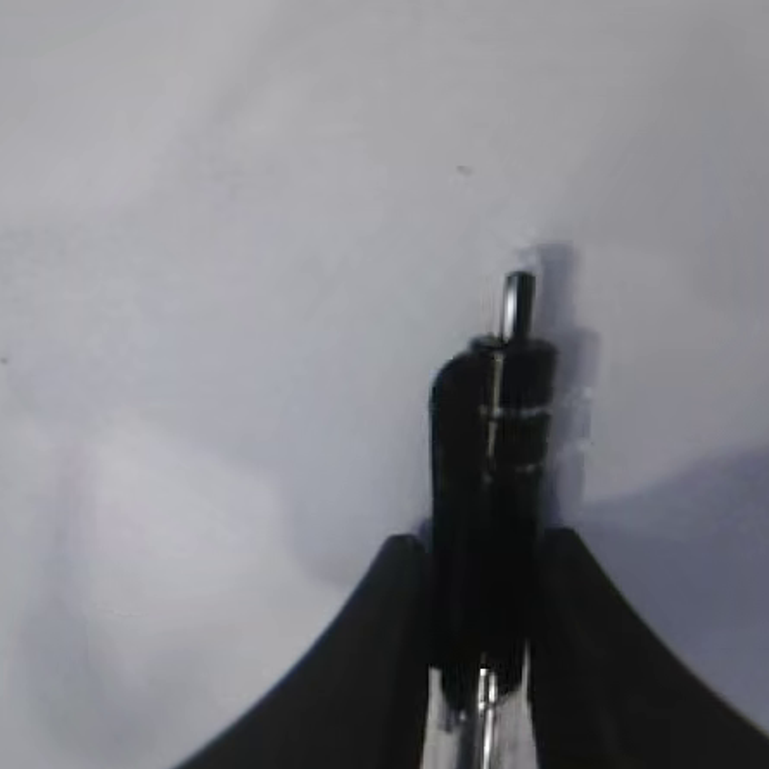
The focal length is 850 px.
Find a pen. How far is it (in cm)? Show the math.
Position in the image: (489, 396)
Edge pixels: (432, 545), (532, 555)
Size in pixels = sqrt((532 - 432)**2 + (555 - 545)**2) = 100 px
Real size ~ 1.3 cm
Distance from the camera = focal length * real size / size in pixels = 850 * 1.3 / 100 = 11.1 cm
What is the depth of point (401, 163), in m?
0.111
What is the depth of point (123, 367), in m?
0.122
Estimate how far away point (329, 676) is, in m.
0.081
